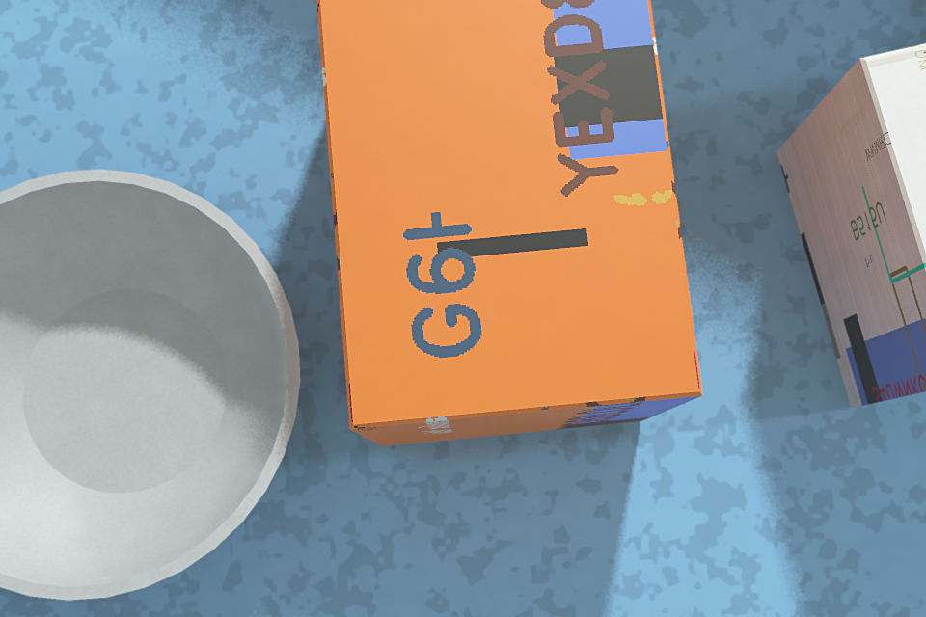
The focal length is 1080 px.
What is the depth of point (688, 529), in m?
0.288
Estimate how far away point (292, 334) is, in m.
0.262
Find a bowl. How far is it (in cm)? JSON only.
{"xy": [132, 382], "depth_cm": 29.2}
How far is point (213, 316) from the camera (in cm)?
29.2
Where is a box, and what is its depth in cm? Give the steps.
Position in the image: (503, 217)
Opposite edges: (333, 224), (675, 197)
Span in the image = √((675 - 333)² + (224 - 197)²) = 343 px
Actual span ≈ 7.0 cm
Depth = focal length × actual span / span in the image = 1080 × 7.0 / 343 = 22.0 cm
